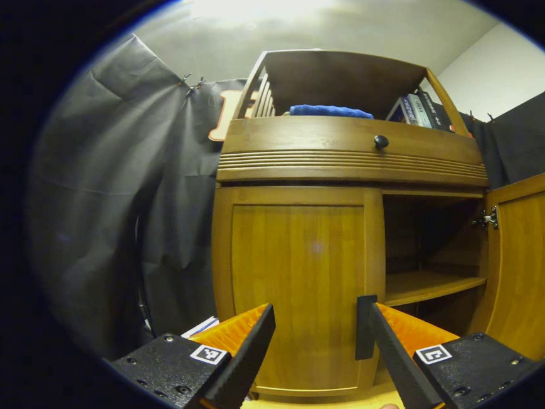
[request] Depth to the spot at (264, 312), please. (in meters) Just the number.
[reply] 0.132
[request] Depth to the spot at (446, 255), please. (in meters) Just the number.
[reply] 0.372
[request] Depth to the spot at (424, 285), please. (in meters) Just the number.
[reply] 0.297
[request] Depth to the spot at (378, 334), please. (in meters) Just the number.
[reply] 0.097
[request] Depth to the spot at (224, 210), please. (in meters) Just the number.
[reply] 0.313
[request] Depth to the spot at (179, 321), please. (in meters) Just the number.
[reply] 0.561
